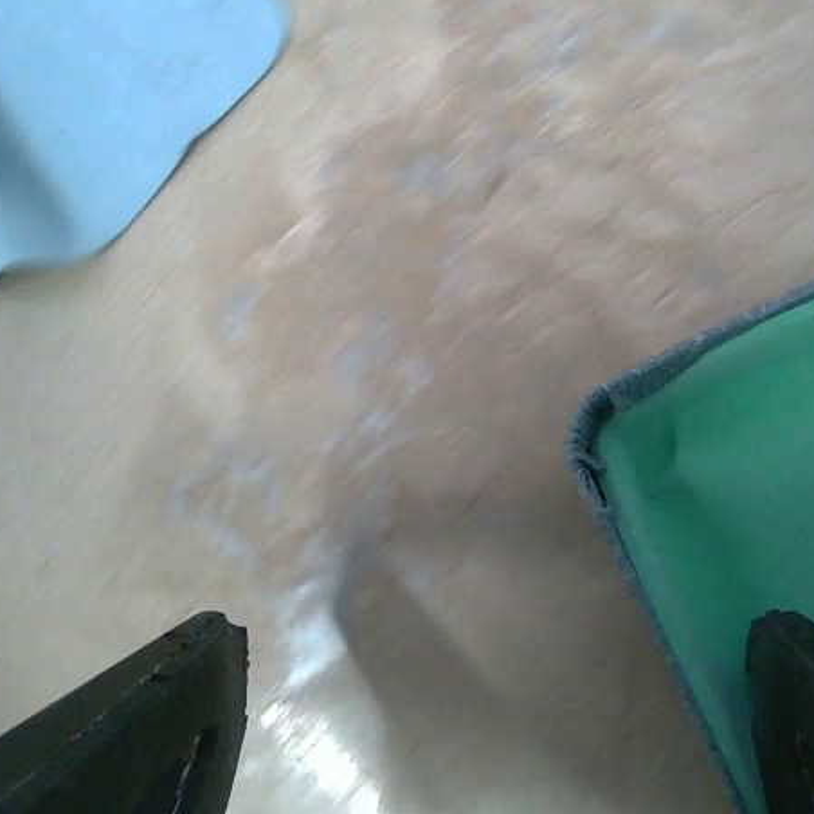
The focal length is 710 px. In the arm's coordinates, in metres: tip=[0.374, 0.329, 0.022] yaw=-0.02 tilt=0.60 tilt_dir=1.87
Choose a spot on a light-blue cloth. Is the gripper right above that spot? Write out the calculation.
Light-blue cloth: at (65, 92)
Spot straight below the gripper: (511, 638)
Offset right in the picture ≈ -0.088 m
Offset up in the picture ≈ 0.097 m
Picture right, in the arm's axes = (cos(yaw), sin(yaw)) = (cos(-0.02), sin(-0.02)) = (1.000, -0.020)
Picture up, in the arm's axes = (-sin(yaw), cos(yaw)) = (0.020, 1.000)
Move = offset right × picture right + offset up × picture up = -0.088 × (1.000, -0.020) + 0.097 × (0.020, 1.000) = (-0.086, 0.099) m
Target = tip + move = (0.374, 0.329) + (-0.086, 0.099) = (0.288, 0.428) m
Distance to move = √((-0.086)² + 0.099²) = 0.131 m
Lined up (within 0.02 m)? 0.131 ≥ 0.02, so no
